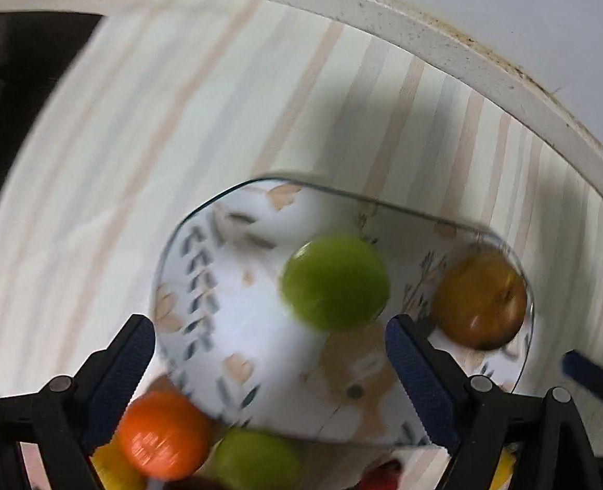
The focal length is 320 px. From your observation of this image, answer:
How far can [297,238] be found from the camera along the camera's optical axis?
0.685ft

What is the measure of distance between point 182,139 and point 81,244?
0.115 metres

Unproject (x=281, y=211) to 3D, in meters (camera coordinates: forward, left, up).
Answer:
(0.203, 0.013, 0.021)

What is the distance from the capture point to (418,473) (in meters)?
0.210

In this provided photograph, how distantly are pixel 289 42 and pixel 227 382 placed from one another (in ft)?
0.870

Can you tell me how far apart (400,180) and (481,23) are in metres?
0.153

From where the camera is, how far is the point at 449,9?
18.1cm

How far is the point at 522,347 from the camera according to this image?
0.198m

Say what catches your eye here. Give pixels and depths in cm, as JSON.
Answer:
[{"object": "brown apple", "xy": [480, 304], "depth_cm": 16.1}, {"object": "green fruit", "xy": [335, 283], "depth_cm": 16.0}, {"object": "floral plate", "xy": [214, 291], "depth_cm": 20.2}, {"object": "striped cloth", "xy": [162, 135], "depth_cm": 21.7}, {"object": "orange", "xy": [162, 434], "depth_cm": 15.5}]

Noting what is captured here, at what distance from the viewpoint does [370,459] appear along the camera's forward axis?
0.209 meters

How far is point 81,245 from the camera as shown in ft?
0.673

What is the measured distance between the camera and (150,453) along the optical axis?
15.2 cm

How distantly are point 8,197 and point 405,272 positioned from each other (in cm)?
34.6

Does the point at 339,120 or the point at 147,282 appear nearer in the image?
the point at 147,282

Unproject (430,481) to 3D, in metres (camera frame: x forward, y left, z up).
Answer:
(0.210, -0.121, -0.210)

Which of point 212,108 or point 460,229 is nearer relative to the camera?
point 460,229

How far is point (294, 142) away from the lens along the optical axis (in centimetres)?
22.4
